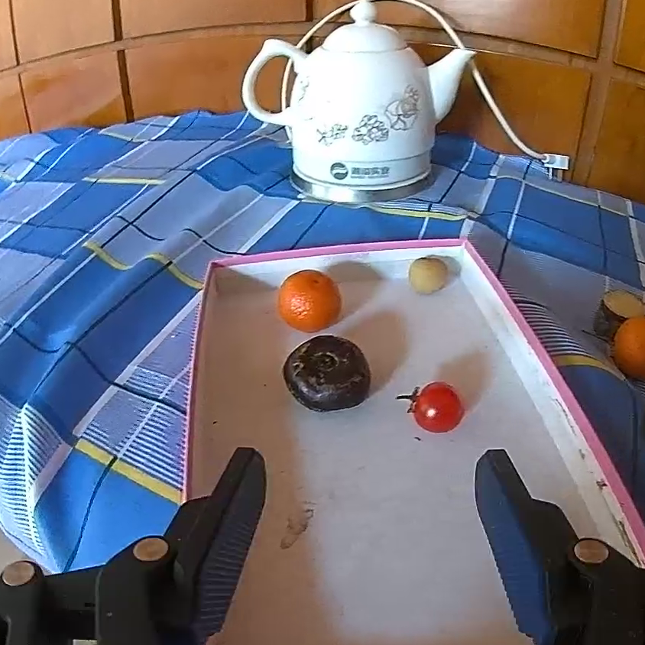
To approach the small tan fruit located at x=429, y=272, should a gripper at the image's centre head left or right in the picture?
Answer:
right
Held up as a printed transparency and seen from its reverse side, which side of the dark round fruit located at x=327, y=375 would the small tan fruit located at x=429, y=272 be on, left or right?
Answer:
left
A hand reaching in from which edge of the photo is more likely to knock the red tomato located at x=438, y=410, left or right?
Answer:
right
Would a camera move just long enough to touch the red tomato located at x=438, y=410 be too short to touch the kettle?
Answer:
yes
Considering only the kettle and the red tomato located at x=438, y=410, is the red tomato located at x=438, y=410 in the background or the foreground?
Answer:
the foreground
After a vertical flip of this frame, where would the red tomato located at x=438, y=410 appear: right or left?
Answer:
right
